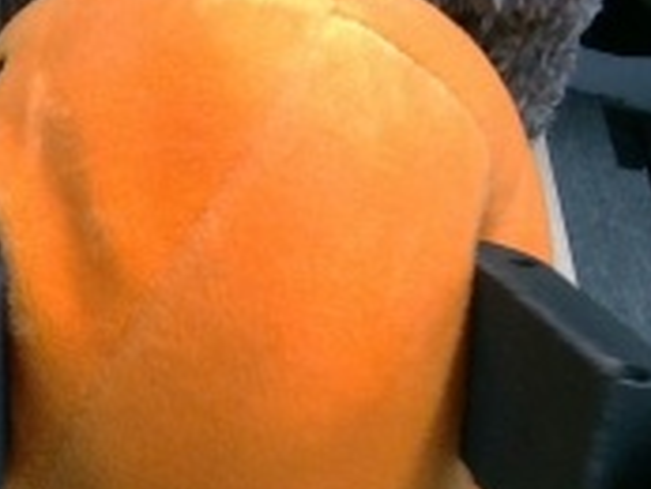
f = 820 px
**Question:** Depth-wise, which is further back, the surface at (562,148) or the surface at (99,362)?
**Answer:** surface at (562,148)

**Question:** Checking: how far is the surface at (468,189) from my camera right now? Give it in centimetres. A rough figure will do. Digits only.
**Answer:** 9

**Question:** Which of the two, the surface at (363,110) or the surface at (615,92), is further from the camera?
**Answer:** surface at (615,92)

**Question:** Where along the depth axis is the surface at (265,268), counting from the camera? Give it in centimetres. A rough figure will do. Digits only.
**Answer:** 8

